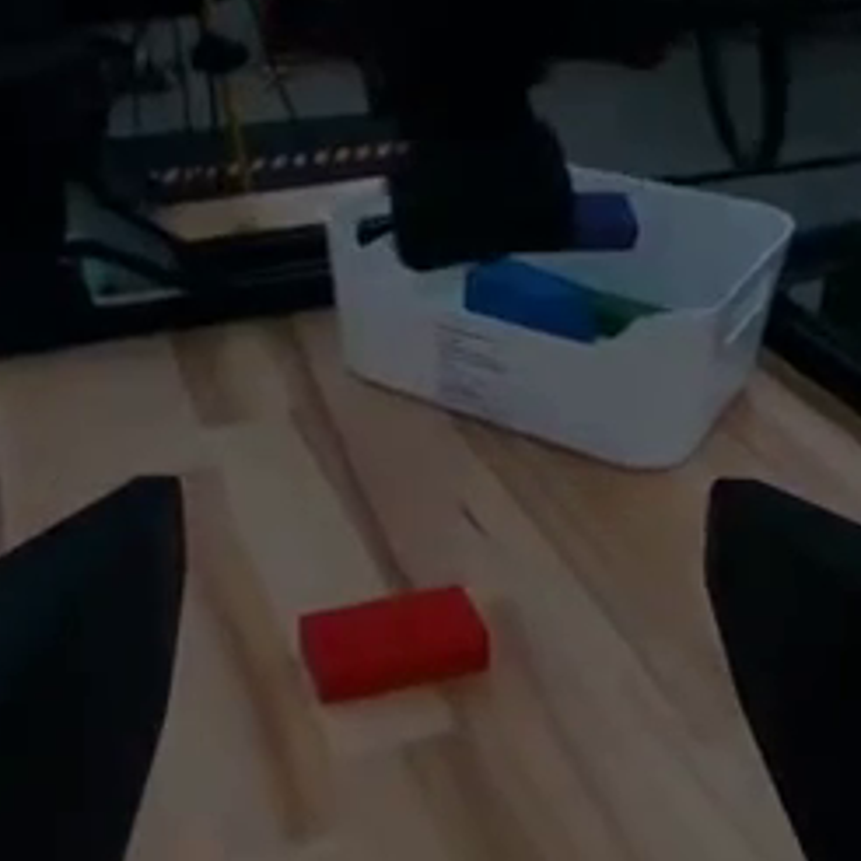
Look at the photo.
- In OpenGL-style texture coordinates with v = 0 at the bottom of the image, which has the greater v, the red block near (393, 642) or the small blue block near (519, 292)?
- The small blue block
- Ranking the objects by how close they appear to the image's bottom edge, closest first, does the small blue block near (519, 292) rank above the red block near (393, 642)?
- No
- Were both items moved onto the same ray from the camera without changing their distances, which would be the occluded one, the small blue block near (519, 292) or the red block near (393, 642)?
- The small blue block
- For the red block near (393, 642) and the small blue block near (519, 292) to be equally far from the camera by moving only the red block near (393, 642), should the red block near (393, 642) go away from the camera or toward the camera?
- Away from the camera
